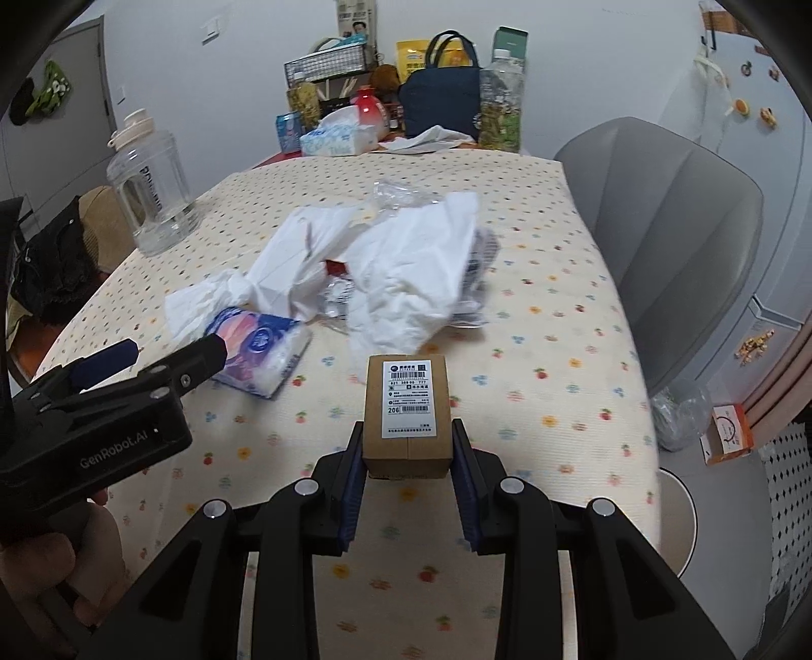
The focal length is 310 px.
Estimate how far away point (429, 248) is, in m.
0.154
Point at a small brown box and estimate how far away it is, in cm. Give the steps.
Location: (407, 416)
Edge pixels: (365, 417), (450, 416)
Size in the image = √((450 - 365)² + (417 - 416)²) = 85 px
Real size ≈ 3.1 cm
Distance from the camera = focal length × real size / size in the image = 310 × 3.1 / 85 = 11.3 cm
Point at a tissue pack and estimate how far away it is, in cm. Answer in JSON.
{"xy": [263, 344], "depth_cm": 17.3}
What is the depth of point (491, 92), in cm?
42.2
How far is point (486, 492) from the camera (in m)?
0.076
